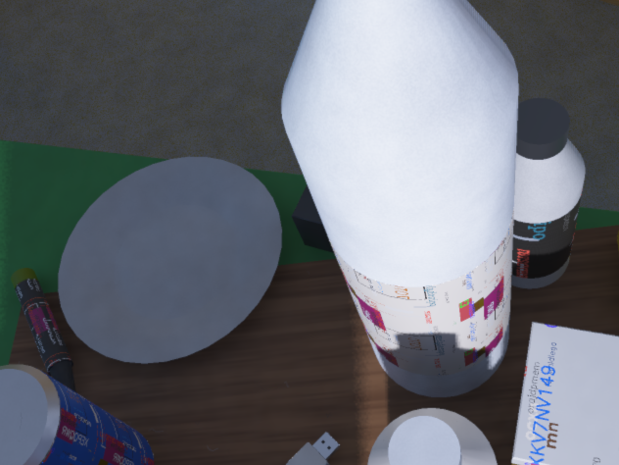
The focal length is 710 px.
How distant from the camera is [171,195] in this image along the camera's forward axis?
0.552 meters

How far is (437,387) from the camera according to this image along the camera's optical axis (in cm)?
41.7

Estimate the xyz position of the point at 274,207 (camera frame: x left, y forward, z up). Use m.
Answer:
(0.025, 0.514, 0.018)

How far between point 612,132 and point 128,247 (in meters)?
1.073

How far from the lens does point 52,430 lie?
348 mm

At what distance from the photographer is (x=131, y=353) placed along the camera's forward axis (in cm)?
48.0

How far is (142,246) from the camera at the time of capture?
538 millimetres

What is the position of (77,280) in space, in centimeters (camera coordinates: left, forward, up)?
(16.7, 52.4, -3.4)

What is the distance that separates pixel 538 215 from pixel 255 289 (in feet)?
0.651

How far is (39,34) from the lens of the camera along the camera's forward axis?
72.53 inches

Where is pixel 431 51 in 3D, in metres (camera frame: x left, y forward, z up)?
(-0.038, 0.217, 0.056)

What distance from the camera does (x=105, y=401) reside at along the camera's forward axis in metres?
0.484

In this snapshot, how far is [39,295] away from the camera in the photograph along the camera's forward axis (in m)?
0.524

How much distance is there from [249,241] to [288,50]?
3.886ft

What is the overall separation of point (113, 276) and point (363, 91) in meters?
0.354

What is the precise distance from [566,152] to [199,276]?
27.0cm

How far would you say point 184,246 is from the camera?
529 millimetres

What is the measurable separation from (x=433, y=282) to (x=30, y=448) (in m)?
0.206
